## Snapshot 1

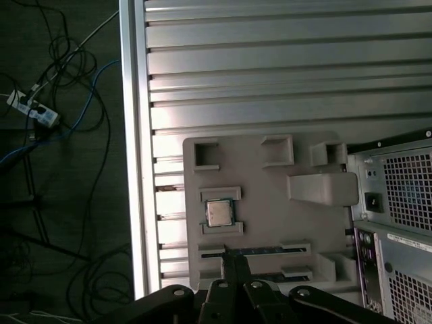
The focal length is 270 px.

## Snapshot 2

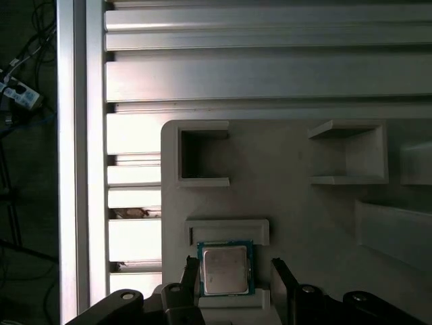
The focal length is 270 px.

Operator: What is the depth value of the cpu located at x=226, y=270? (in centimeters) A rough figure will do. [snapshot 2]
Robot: about 18 cm
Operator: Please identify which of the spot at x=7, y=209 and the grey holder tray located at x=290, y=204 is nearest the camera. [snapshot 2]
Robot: the grey holder tray located at x=290, y=204
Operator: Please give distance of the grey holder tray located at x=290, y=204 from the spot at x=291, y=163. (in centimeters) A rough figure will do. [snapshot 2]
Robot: about 3 cm
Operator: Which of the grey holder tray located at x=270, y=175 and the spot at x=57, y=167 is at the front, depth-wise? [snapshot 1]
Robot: the grey holder tray located at x=270, y=175
